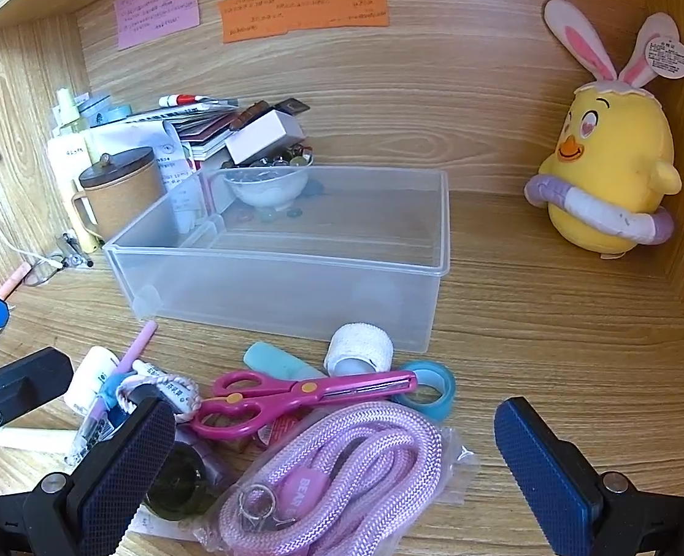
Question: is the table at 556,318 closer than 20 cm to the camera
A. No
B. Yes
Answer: A

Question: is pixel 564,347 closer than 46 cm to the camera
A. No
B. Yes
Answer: B

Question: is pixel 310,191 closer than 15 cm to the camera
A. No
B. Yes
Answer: A

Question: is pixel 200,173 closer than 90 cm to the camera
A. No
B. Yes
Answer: B

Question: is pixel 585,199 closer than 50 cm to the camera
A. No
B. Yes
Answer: B

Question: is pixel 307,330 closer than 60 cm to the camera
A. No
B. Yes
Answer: B

